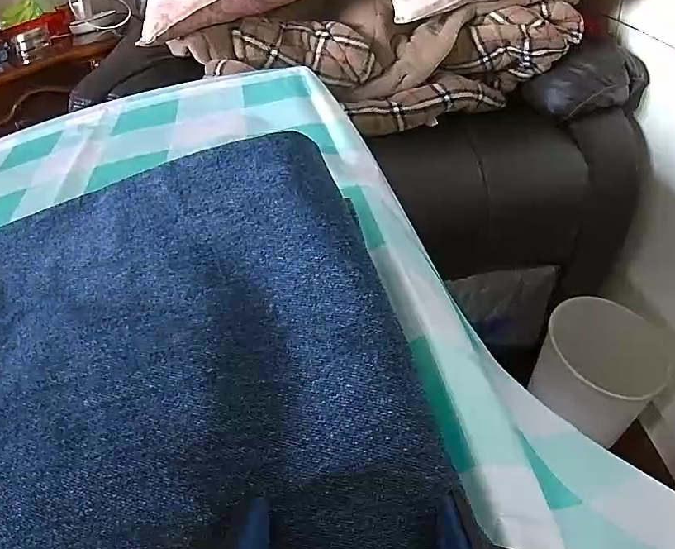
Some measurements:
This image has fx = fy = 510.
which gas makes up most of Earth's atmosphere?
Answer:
Nitrogen makes up most of Earth's atmosphere.
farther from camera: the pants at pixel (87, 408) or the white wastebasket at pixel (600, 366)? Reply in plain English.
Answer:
Farther: the white wastebasket
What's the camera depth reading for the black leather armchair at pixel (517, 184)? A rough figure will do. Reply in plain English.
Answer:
Depth: 689 mm.
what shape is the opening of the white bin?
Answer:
The bin's opening is round.
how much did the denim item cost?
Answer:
I can't tell its price from a photo.
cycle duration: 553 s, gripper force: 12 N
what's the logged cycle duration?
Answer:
553 s
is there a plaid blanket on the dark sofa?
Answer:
Yes, a plaid blanket is bunched up on it.
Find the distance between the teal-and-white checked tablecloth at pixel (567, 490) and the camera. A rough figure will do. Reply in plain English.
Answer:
I'd estimate 206 mm.
